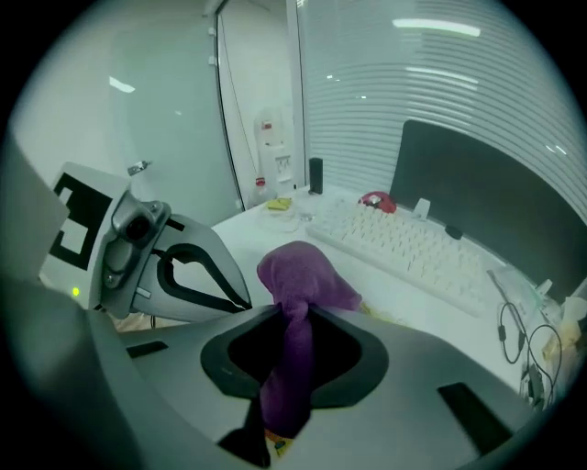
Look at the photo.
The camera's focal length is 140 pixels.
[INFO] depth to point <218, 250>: 12 centimetres
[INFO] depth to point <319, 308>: 9 centimetres
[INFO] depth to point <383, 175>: 38 centimetres
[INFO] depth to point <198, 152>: 92 centimetres
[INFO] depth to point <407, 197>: 33 centimetres
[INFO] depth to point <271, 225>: 32 centimetres
